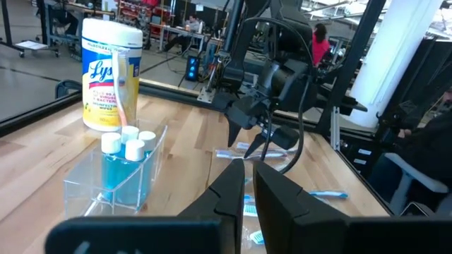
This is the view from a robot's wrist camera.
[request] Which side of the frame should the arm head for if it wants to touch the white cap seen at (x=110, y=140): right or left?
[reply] left
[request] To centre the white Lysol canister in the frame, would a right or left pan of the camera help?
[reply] left
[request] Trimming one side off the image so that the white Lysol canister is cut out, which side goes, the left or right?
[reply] left
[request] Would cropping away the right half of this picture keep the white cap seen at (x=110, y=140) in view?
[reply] yes
